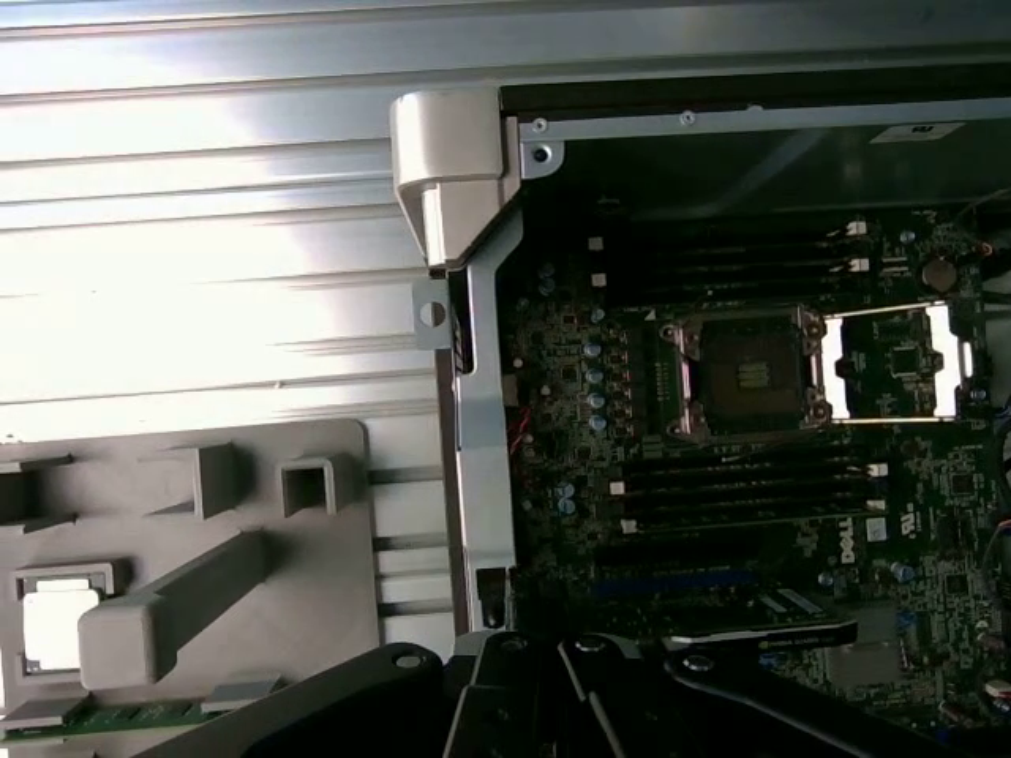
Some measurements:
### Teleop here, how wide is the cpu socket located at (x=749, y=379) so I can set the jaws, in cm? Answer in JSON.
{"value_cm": 8.3}

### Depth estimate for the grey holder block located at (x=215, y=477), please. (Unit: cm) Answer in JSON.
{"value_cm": 34.3}

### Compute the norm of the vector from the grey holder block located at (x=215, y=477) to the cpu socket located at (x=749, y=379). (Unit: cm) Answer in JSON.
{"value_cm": 30.5}

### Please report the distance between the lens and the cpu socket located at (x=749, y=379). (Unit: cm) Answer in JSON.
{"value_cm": 35.8}

